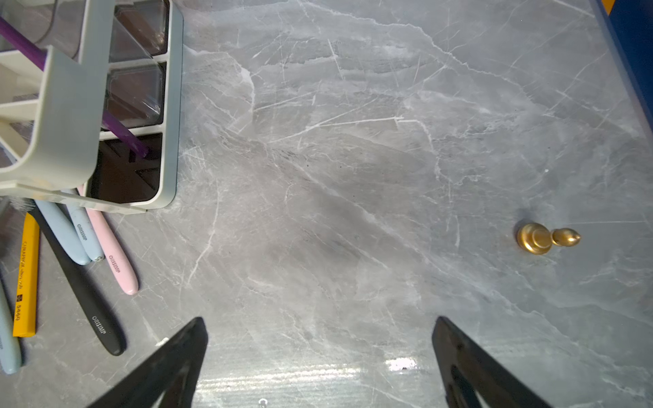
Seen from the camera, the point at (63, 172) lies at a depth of fourteen centimetres.
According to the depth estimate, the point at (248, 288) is twenty-one centimetres from the camera.
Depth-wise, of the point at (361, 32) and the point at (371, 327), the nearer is the point at (371, 327).
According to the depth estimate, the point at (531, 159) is twenty-two centimetres from the camera.
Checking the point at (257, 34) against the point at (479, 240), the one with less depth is the point at (479, 240).
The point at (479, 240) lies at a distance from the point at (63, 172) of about thirty-one centimetres.
